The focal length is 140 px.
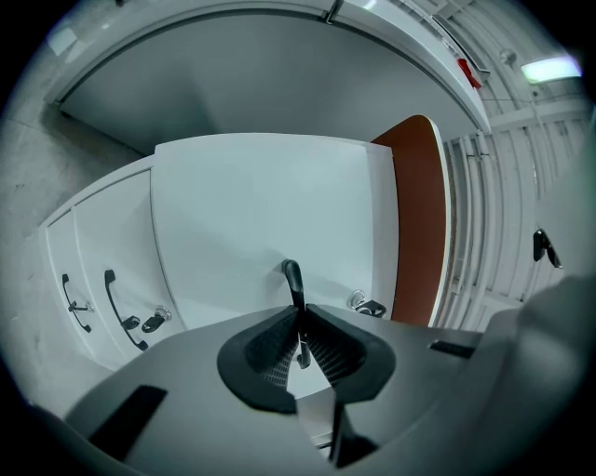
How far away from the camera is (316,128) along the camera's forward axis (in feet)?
1.671

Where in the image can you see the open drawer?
(262, 215)

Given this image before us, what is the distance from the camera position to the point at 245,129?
1.566ft

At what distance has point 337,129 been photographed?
1.665 feet

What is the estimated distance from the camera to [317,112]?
39.8 centimetres

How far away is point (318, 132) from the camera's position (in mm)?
538

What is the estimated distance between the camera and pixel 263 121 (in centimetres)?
43.8

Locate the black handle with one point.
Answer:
(293, 278)
